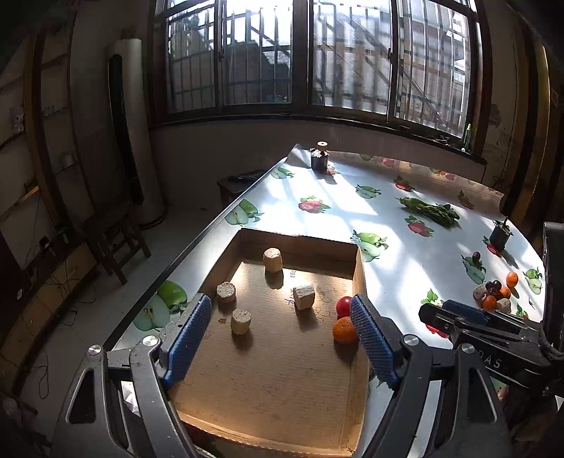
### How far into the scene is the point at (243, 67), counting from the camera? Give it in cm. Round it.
The depth is 125 centimetres.

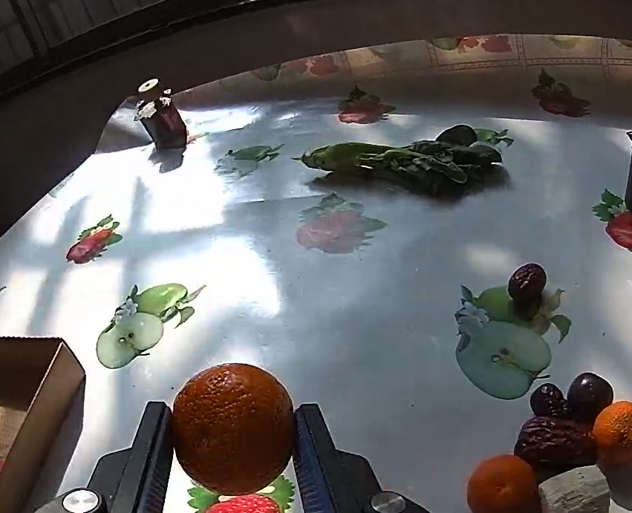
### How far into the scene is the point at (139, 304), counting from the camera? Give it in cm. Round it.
The depth is 35 centimetres.

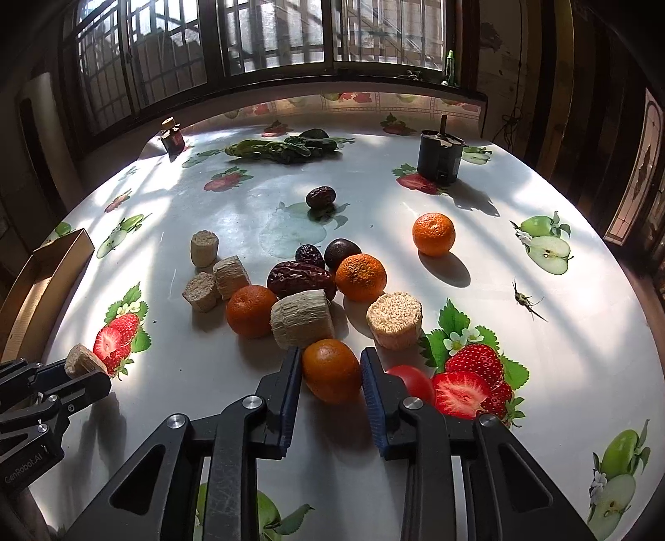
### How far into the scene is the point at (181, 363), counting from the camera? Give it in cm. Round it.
The depth is 14 centimetres.

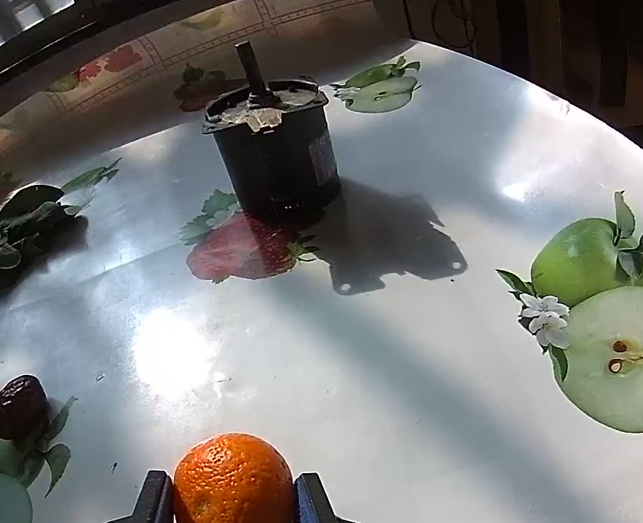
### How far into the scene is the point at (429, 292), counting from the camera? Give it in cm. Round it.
The depth is 17 centimetres.

